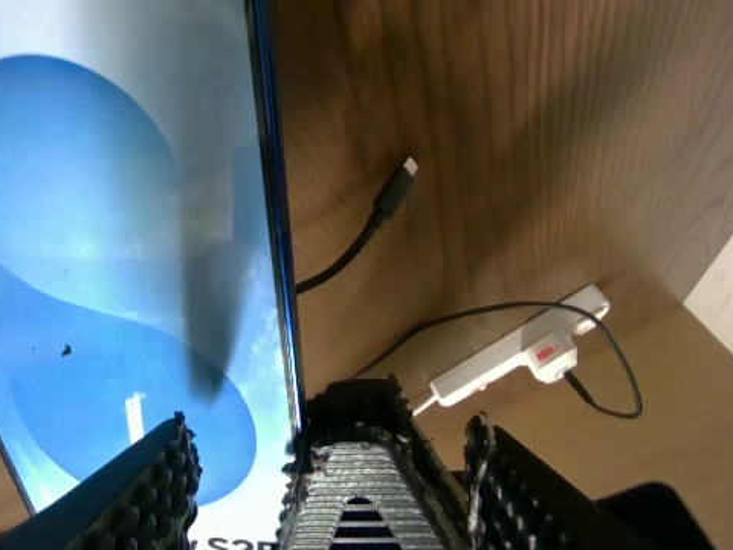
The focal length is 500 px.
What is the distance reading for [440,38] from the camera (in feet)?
0.605

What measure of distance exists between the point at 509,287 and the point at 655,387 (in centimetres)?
60.2

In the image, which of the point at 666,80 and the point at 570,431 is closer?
the point at 666,80

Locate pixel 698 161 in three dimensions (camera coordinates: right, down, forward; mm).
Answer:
(256, -88, 396)

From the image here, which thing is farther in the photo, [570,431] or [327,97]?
[570,431]

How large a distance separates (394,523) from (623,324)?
79.5 centimetres

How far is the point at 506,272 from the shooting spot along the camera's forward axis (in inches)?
15.74

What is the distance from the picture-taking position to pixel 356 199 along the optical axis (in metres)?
0.237

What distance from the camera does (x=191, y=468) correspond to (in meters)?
0.096

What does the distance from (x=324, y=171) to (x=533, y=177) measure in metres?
0.145

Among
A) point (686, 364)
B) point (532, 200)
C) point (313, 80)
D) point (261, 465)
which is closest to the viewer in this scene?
point (261, 465)

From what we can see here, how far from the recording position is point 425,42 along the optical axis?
0.183 meters

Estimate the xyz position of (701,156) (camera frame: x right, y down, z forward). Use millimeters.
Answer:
(255, -90, 390)

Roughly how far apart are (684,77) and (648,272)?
1.246ft

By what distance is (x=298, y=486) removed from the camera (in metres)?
0.124

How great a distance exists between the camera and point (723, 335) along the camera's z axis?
84.9cm

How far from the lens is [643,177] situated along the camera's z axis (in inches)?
14.71

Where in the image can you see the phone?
(74, 275)
